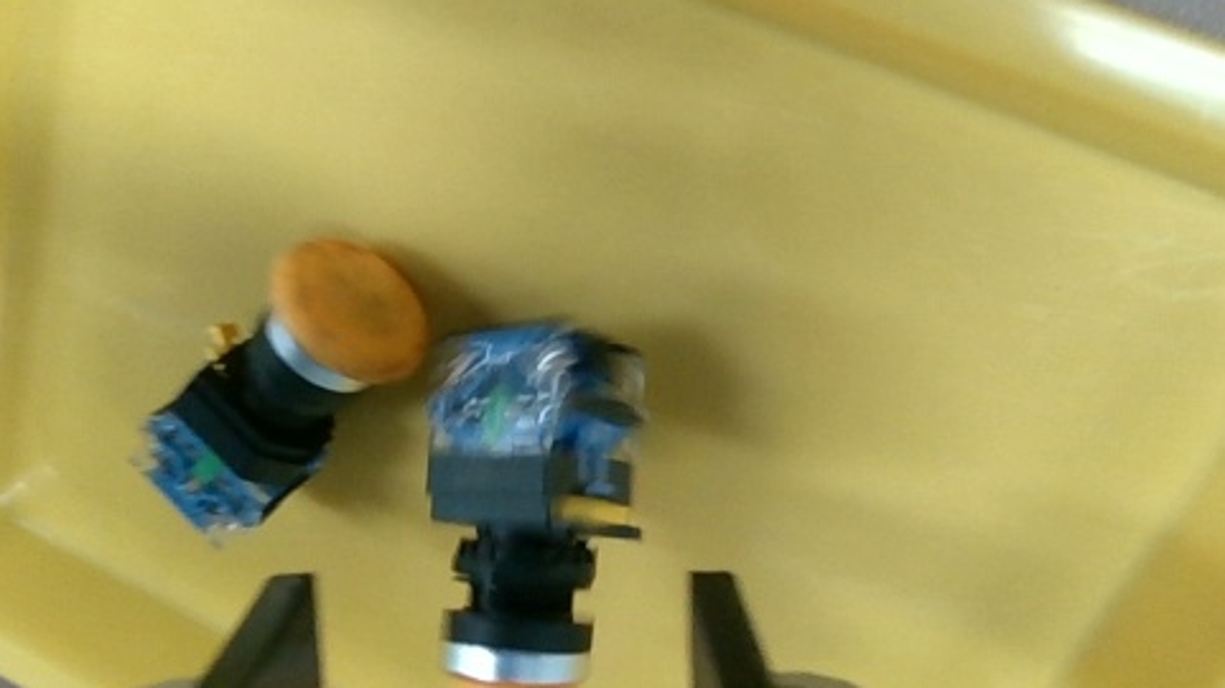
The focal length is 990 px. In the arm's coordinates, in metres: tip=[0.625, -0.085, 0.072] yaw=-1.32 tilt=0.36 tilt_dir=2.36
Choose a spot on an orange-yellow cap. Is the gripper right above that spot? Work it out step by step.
Orange-yellow cap: at (347, 304)
Going straight down, the gripper lands at: (584, 472)
Offset right in the picture ≈ -0.056 m
Offset up in the picture ≈ 0.031 m
Picture right, in the arm's axes = (cos(yaw), sin(yaw)) = (cos(-1.32), sin(-1.32)) = (0.248, -0.969)
Picture up, in the arm's axes = (-sin(yaw), cos(yaw)) = (0.969, 0.248)
Move = offset right · picture right + offset up · picture up = -0.056 · (0.248, -0.969) + 0.031 · (0.969, 0.248) = (0.016, 0.062) m
Goal = tip + move = (0.625, -0.085) + (0.016, 0.062) = (0.641, -0.023) m
Distance to move = √(0.016² + 0.062²) = 0.064 m
Lined up (within 0.02 m)? 0.064 ≥ 0.02, so no
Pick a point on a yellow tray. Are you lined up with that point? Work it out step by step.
Yellow tray: at (986, 266)
Going straight down, the gripper lands at: (584, 472)
Offset right in the picture ≈ 0.077 m
Offset up in the picture ≈ 0.045 m
Picture right, in the arm's axes = (cos(yaw), sin(yaw)) = (cos(-1.32), sin(-1.32)) = (0.248, -0.969)
Picture up, in the arm's axes = (-sin(yaw), cos(yaw)) = (0.969, 0.248)
Move = offset right · picture right + offset up · picture up = 0.077 · (0.248, -0.969) + 0.045 · (0.969, 0.248) = (0.063, -0.063) m
Goal = tip + move = (0.625, -0.085) + (0.063, -0.063) = (0.688, -0.148) m
Distance to move = √(0.063² + (-0.063)²) = 0.089 m
Lined up (within 0.02 m)? 0.089 ≥ 0.02, so no
